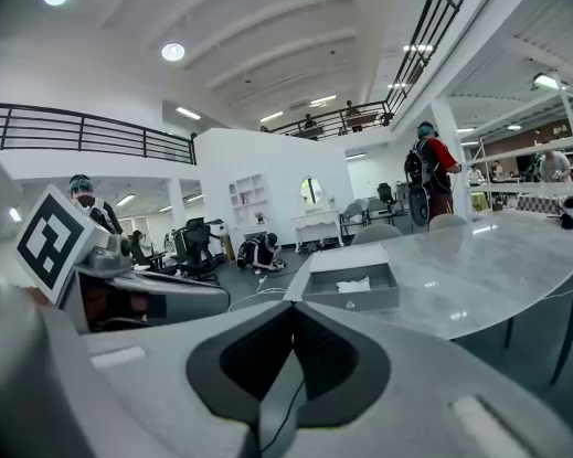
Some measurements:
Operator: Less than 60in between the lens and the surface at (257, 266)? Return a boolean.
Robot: false
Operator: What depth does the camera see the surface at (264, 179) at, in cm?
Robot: 374.7cm
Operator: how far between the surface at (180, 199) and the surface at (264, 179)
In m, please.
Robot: 2.204m
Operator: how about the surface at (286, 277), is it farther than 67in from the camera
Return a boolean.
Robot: true
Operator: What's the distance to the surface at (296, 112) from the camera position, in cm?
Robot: 658.9cm
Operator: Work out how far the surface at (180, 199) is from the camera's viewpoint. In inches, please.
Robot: 150.5in
